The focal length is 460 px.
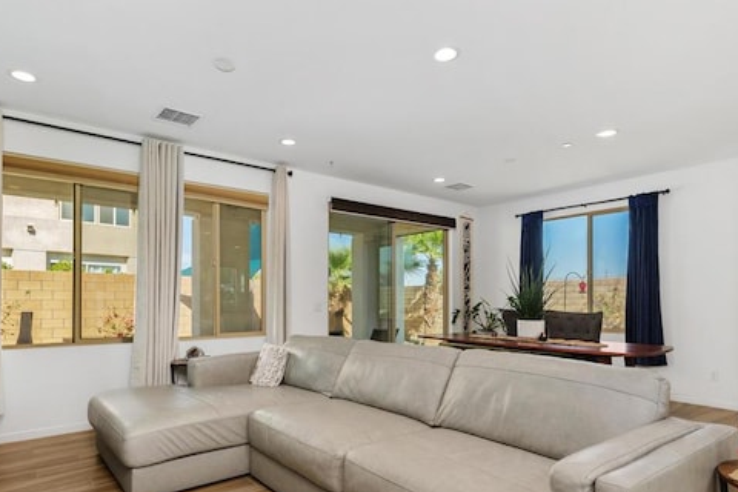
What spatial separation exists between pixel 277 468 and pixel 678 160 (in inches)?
204

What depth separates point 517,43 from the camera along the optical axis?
2.82 meters

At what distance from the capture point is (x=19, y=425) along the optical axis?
3.49 m

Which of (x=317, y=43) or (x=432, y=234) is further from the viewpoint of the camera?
(x=432, y=234)

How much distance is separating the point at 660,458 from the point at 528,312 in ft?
10.9

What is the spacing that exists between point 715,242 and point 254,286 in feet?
16.7

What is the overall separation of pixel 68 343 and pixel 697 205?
6603 mm

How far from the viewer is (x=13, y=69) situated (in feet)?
9.86

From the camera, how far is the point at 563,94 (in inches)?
139

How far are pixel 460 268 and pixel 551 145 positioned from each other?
9.35 feet

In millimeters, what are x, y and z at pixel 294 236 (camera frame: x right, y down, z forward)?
(-877, -104, 5357)

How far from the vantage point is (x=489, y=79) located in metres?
3.25

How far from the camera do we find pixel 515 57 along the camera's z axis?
2.97 metres

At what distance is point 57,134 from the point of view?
12.7 ft

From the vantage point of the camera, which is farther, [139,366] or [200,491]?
[139,366]

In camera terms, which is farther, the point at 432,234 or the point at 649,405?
the point at 432,234

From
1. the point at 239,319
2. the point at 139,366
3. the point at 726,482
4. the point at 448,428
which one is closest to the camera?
the point at 726,482

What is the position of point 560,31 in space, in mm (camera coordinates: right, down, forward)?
(1052, -1178, 2716)

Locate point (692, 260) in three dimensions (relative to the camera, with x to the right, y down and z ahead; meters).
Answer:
(3.64, 0.18, 5.43)

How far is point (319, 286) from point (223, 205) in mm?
1448

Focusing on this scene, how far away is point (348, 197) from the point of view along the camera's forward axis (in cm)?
596

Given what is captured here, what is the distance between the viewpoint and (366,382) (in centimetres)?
295

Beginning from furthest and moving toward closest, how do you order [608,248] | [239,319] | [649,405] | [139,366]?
[608,248]
[239,319]
[139,366]
[649,405]
